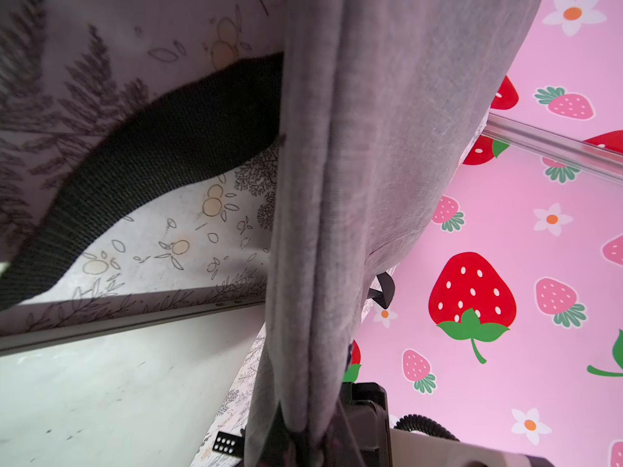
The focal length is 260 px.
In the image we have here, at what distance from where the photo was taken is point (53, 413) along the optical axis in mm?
110

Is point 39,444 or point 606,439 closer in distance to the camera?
point 39,444

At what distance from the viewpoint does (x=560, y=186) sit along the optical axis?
557mm

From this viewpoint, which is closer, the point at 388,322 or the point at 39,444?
the point at 39,444

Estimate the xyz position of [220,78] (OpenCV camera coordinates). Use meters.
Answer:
(-0.033, -0.052, 0.096)

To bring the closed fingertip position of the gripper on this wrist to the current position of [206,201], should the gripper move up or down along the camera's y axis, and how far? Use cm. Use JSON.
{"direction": "up", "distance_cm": 6.7}

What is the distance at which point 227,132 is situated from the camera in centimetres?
10.9

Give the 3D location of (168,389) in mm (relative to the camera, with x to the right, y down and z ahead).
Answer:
(-92, 93, 164)

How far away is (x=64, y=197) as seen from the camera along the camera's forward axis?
0.079m

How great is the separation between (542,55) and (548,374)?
21.58 inches

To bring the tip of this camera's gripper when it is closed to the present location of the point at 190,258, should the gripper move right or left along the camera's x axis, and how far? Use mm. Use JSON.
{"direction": "left", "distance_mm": 59}

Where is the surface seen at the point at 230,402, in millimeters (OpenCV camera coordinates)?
(-79, 155, 250)

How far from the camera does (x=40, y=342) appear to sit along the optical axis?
0.093m

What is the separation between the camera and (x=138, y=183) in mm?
93

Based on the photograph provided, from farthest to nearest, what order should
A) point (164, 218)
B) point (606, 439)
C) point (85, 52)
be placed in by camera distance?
point (606, 439) → point (164, 218) → point (85, 52)

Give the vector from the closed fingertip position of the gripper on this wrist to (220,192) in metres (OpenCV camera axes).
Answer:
(-0.042, -0.071, 0.028)

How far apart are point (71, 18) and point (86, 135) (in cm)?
2.6

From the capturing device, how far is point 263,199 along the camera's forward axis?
0.480ft

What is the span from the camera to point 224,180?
4.74 inches

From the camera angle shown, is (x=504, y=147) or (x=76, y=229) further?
(x=504, y=147)

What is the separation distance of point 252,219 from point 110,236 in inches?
2.59

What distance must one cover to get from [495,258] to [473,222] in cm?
9.0

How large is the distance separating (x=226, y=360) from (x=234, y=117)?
0.172 meters

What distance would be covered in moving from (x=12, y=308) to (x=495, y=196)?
74.5 centimetres

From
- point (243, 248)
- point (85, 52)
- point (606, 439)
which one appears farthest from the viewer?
point (606, 439)

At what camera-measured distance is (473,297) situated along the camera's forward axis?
59.4cm

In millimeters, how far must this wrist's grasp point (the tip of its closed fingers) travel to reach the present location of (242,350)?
138
